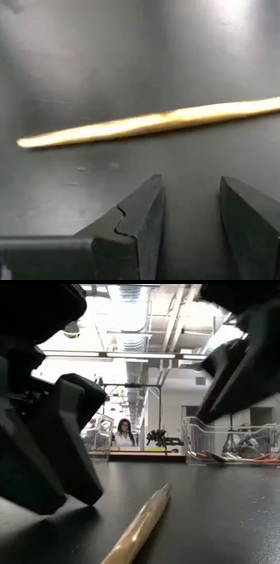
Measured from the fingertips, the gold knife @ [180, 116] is 3.3 cm away.
